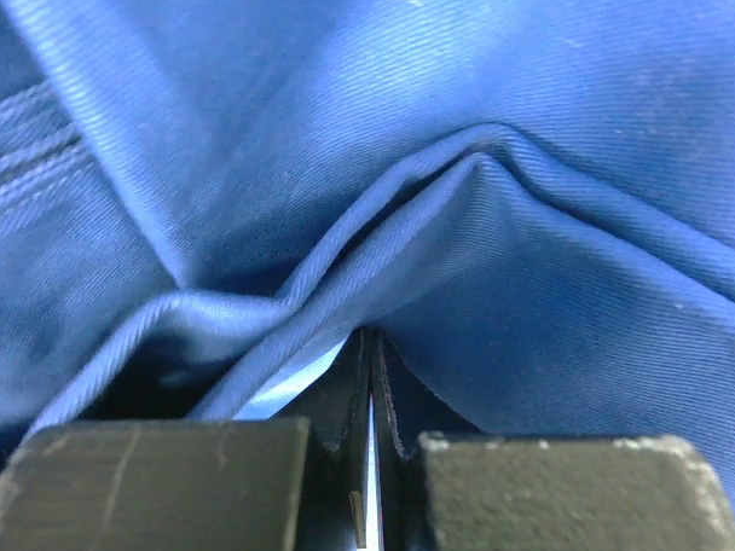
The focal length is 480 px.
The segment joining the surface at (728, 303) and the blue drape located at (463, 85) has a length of 66 mm.
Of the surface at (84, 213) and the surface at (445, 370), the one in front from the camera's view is the surface at (84, 213).
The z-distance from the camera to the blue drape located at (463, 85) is 93 mm.
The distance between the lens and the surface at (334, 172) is 101 mm.
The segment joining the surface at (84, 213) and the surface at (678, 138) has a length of 116 mm.
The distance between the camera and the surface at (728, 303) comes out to 89 mm.
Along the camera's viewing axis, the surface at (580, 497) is 30 mm out.
